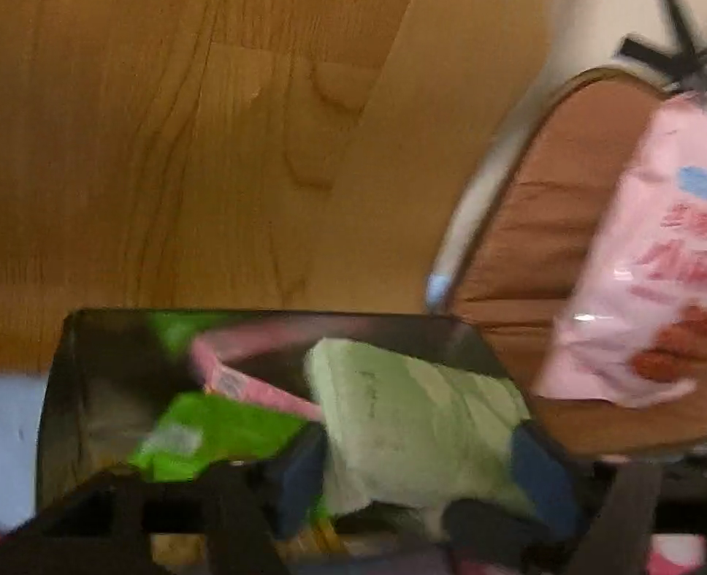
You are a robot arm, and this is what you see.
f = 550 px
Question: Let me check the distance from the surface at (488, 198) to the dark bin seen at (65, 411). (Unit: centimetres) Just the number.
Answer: 29.0

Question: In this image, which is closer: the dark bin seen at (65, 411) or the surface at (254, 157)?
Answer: dark bin seen at (65, 411)

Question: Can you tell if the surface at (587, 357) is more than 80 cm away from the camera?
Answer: no

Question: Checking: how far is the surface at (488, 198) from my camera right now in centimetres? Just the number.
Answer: 36.0

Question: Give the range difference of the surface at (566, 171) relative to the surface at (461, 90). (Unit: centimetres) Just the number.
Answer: 5.6

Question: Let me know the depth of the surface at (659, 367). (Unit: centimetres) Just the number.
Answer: 35.8

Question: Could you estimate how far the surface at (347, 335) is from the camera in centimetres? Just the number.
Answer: 26.4

